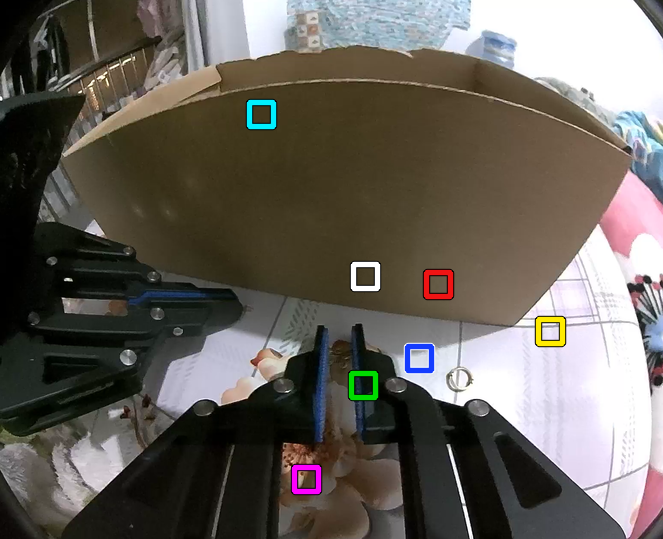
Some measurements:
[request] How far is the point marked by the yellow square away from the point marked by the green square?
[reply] Approximately 0.120 m.
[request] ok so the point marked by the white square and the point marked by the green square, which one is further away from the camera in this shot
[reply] The point marked by the white square lies farther out.
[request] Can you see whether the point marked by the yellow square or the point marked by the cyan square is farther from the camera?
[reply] That's the point marked by the yellow square.
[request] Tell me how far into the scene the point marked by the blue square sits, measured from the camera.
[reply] It's 0.121 m away.
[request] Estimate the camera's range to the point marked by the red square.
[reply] Estimated at 0.107 m.
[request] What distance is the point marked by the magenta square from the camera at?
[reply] It's 0.089 m away.
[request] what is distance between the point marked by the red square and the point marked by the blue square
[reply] The distance is about 0.040 m.
